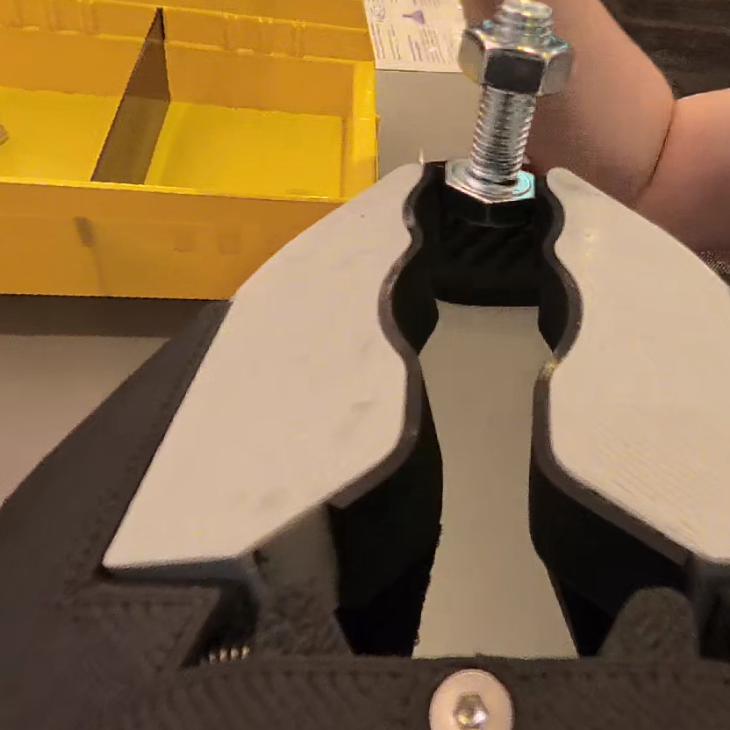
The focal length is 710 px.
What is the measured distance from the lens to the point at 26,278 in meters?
0.423

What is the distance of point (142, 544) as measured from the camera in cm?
7.5

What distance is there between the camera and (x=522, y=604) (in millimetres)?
364

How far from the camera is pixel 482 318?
0.454 meters

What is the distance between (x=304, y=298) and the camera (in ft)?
0.321

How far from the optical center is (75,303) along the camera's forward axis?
17.43 inches

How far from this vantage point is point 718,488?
6.9 centimetres
